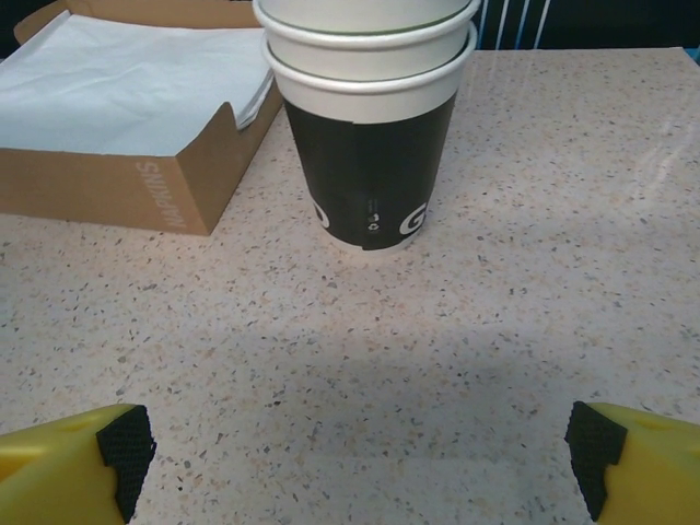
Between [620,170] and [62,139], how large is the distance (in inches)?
13.96

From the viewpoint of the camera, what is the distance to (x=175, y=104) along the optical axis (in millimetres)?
280

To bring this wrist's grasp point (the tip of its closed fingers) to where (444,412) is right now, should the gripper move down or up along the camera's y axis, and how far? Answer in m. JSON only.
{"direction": "down", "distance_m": 0.029}

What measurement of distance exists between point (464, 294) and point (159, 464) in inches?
6.38

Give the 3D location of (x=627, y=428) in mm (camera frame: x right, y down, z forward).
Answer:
(49, 29, 75)

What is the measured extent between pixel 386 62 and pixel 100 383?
7.46 inches

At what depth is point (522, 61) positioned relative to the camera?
0.38 metres

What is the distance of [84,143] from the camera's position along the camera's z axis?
0.824ft

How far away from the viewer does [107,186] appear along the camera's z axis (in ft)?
0.79

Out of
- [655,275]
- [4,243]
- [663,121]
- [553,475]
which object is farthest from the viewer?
[663,121]

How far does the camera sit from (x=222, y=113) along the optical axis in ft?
0.81

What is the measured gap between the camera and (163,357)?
0.684 ft

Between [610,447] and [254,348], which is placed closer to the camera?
[610,447]

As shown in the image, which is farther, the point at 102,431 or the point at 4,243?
the point at 4,243

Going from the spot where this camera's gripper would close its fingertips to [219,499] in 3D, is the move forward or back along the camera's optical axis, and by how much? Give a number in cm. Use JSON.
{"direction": "forward", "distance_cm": 7.4}

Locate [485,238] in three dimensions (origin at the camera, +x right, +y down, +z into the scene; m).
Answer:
(0.077, -0.016, 0.249)

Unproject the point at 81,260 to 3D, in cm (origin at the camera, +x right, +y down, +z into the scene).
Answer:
(-16.0, -0.4, 25.1)

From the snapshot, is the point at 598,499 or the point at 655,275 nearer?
the point at 598,499

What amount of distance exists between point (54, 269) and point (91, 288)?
31 mm

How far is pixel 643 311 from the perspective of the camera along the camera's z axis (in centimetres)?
21.3

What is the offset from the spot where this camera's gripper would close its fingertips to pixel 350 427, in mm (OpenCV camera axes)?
(-2, 34, 90)

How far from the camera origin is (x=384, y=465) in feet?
0.57

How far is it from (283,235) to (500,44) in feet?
1.04

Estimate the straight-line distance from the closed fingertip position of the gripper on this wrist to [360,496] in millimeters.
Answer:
91

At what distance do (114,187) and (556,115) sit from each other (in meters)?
0.31

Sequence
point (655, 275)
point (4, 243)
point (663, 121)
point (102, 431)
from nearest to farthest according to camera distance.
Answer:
1. point (102, 431)
2. point (655, 275)
3. point (4, 243)
4. point (663, 121)

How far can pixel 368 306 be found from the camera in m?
0.22
